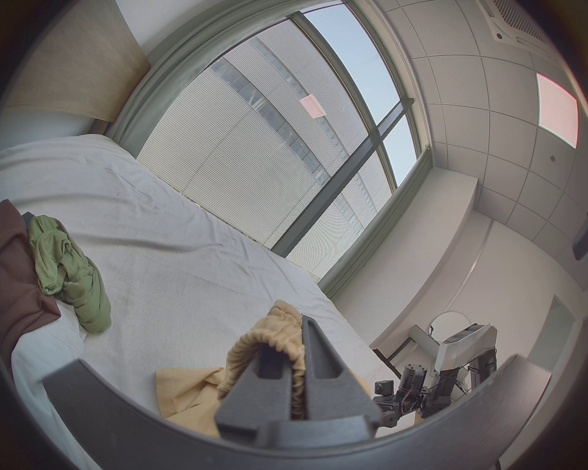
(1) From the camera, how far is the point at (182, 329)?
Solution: 24.8 centimeters
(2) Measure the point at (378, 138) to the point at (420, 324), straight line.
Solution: 250.5 centimeters
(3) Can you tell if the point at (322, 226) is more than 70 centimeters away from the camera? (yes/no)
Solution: yes
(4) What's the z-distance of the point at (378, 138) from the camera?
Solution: 138.5 centimeters
